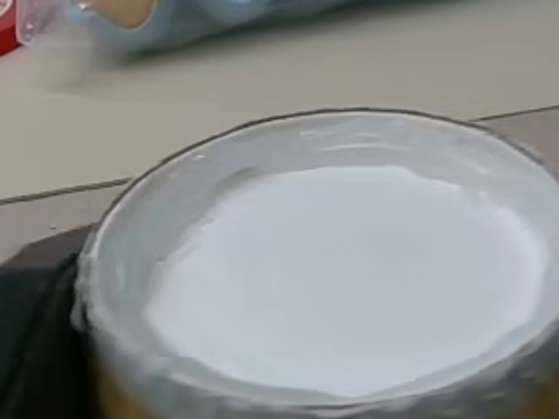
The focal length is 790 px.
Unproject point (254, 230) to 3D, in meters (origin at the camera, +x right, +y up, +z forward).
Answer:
(-0.003, -0.002, 0.091)

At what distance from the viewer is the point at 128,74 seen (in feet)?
1.018

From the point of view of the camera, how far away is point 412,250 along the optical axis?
8.6 centimetres

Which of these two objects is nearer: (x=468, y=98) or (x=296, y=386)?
(x=296, y=386)

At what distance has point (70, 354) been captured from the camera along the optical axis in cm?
8.2

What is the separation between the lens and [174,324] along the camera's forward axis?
79 millimetres

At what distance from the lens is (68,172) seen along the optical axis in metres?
0.253

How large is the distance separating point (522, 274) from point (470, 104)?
189 millimetres

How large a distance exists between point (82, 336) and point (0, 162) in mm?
199

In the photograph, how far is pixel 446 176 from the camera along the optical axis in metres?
0.094

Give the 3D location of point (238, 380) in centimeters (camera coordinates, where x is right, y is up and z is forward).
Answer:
(-0.4, -1.5, 7.1)

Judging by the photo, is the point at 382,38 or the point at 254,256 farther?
the point at 382,38

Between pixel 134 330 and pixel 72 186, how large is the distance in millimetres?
177

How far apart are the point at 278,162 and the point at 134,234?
21 mm

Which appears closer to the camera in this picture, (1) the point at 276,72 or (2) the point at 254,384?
(2) the point at 254,384

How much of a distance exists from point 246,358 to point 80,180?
0.611 ft

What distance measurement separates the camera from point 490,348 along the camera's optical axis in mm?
71

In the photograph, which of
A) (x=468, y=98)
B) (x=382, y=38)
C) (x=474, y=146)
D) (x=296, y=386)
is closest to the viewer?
(x=296, y=386)

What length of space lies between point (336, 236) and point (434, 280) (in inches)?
0.52

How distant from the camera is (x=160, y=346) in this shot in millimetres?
75

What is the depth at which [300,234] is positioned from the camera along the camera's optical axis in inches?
3.55

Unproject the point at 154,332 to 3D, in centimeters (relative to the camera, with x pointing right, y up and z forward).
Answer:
(-1.2, -1.2, 7.7)

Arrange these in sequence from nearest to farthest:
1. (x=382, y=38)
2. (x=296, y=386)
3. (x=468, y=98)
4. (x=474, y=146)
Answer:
(x=296, y=386)
(x=474, y=146)
(x=468, y=98)
(x=382, y=38)
